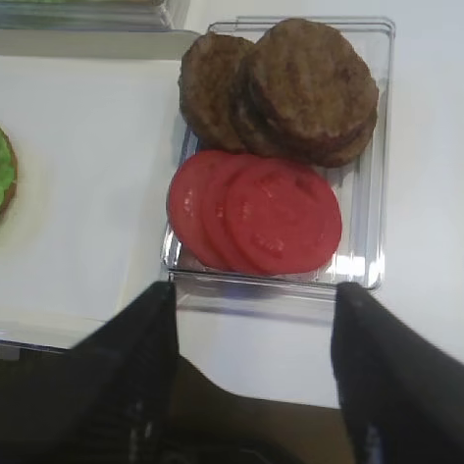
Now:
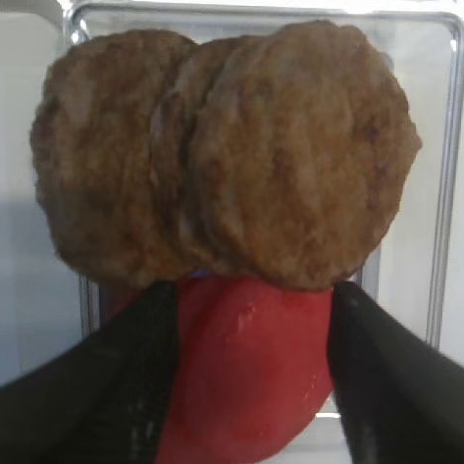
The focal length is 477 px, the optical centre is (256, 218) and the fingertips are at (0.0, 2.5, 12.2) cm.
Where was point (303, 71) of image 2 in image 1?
[304, 33]
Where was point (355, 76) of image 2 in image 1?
[334, 45]
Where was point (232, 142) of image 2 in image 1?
[265, 47]
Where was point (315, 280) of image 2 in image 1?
[307, 129]
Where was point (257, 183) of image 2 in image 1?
[277, 68]
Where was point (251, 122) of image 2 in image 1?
[276, 44]
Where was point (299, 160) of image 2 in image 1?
[302, 71]
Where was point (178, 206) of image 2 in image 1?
[240, 97]
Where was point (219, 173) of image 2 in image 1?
[258, 56]
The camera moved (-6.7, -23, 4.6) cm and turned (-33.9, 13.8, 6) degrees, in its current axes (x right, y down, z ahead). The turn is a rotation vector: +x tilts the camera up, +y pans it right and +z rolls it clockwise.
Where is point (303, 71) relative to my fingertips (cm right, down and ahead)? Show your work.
Same point in image 1: (304, 33)
Lens distortion: small
Without the rotation = (304, 33) rotated by (33.9, -13.8, -6) degrees = (123, -474)
Disparity in y = -474 − 71 = -545 px
Pixels from centre = -474 − 218 = -692 px
Depth = (focal length × move down − pixels from centre × move ahead) ÷ disparity = (477 × (-23) − (-692) × 4.6) ÷ (-545) = (-10971 − (-3183.2)) ÷ (-545) = -7787.8 ÷ (-545) = 14.3 cm
Right of the camera = (x − centre x) × depth ÷ focal length = (303 − 256) × 14.3 ÷ 477 = 1.4 cm
Down from the camera = (y − centre y) × depth ÷ focal length = (71 − 218) × 14.3 ÷ 477 = -4.4 cm
Offset = (right, down, depth) − fingertips = (1.4, -4.4, 14.3) − (0.0, 2.5, 12.2) = (1.4, -6.9, 2.1) cm
Would the fingertips close on that exact spot? no
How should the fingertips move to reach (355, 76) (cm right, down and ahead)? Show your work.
Same point in image 1: (334, 45)
Lens distortion: small
Without the rotation = (334, 45) rotated by (33.9, -13.8, -6) degrees = (175, -437)
Disparity in y = -437 − 76 = -513 px
Pixels from centre = -437 − 218 = -655 px
Depth = (focal length × move down − pixels from centre × move ahead) ÷ disparity = (477 × (-23) − (-655) × 4.6) ÷ (-513) = (-10971 − (-3013)) ÷ (-513) = -7958 ÷ (-513) = 15.5 cm
Right of the camera = (x − centre x) × depth ÷ focal length = (355 − 256) × 15.5 ÷ 477 = 3.2 cm
Down from the camera = (y − centre y) × depth ÷ focal length = (76 − 218) × 15.5 ÷ 477 = -4.6 cm
Offset = (right, down, depth) − fingertips = (3.2, -4.6, 15.5) − (0.0, 2.5, 12.2) = (3.2, -7.1, 3.3) cm
Would the fingertips close on that exact spot? no
